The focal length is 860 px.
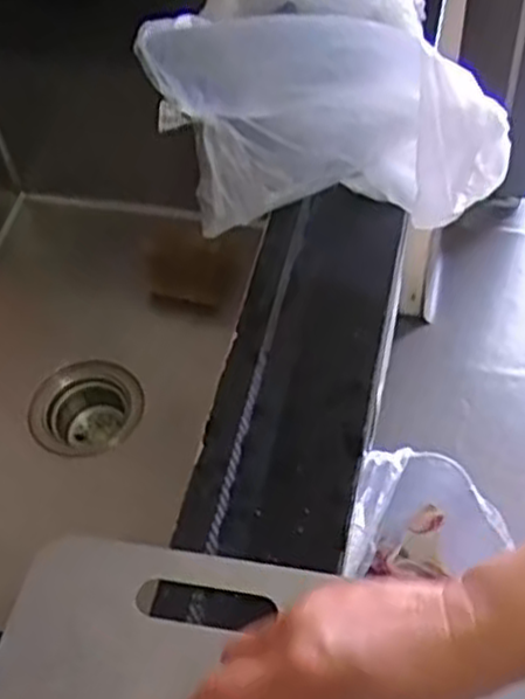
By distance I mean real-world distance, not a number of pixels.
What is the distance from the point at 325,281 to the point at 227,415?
14.3 cm

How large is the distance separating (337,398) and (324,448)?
4.0 centimetres

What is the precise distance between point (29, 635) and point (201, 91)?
0.414 m

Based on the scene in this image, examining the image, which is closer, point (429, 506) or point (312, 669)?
point (312, 669)

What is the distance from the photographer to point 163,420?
835 millimetres

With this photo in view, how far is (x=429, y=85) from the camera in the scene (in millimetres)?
627

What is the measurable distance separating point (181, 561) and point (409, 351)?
0.949 metres

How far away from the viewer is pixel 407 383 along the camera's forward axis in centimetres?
140.9

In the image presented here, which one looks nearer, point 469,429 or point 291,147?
point 291,147

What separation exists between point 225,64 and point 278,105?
0.050 meters

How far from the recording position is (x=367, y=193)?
70.8 centimetres

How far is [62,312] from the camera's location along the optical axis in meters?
0.953

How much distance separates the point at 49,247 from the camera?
0.973 metres

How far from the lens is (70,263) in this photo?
38.22 inches

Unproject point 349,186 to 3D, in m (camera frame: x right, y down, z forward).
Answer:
(0.071, -0.132, 0.707)

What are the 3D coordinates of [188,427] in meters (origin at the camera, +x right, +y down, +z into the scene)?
(-0.071, 0.075, 0.832)

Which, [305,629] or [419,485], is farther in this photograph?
[419,485]

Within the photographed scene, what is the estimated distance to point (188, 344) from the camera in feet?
2.836

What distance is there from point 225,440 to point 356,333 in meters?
0.125

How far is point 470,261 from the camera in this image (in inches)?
60.22

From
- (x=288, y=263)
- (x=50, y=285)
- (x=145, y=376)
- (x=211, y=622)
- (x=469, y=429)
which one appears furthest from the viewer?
(x=469, y=429)

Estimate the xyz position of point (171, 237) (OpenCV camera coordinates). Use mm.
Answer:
(-94, -115, 908)

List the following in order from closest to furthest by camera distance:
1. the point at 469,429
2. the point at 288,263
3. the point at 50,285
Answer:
the point at 288,263 < the point at 50,285 < the point at 469,429
